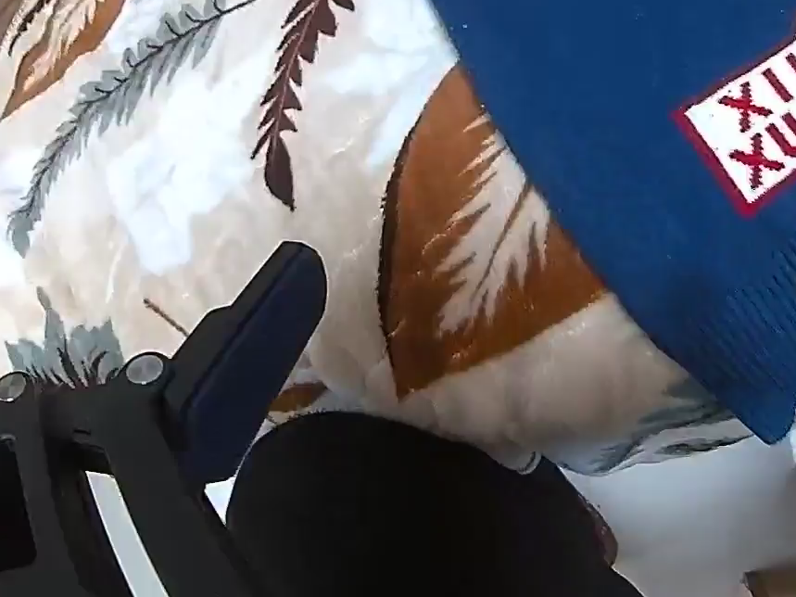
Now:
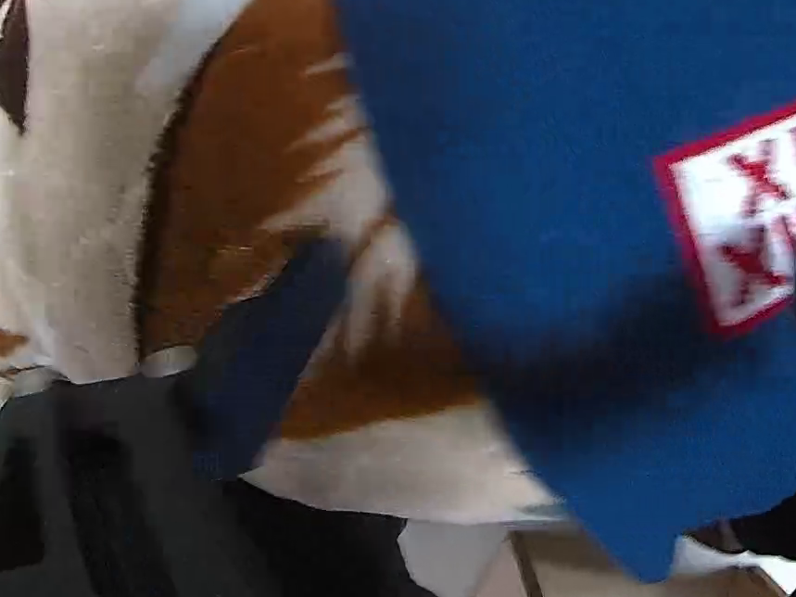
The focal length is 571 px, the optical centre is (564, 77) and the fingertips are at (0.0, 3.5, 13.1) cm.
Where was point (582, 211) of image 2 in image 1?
[637, 155]
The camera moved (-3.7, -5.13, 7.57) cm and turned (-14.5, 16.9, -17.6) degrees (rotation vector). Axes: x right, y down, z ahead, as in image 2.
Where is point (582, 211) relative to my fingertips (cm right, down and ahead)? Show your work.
Match in image 1: (637, 155)
Lens distortion: small
With the camera's turn undone = (637, 155) rotated by (14.5, -16.9, 17.6) degrees = (464, 3)
Shift in y = 3 - 211 = -208 px
Pixels from centre = 3 - 77 = -74 px
Depth = (focal length * move down - pixels from centre * move ahead) / shift = (571 * (-5.13) - (-74) * 7.57) / (-208) = (-2929.23 - (-560.18)) / (-208) = -2369.05 / (-208) = 11.4 cm
Right of the camera = (x - centre x) * depth / focal length = (582 - 564) * 11.4 / 571 = 0.4 cm
Down from the camera = (y - centre y) * depth / focal length = (211 - 77) * 11.4 / 571 = 2.7 cm
Offset = (right, down, depth) - fingertips = (0.4, 2.7, 11.4) - (0.0, 3.5, 13.1) = (0.4, -0.8, -1.7) cm
Between the fingers? maybe
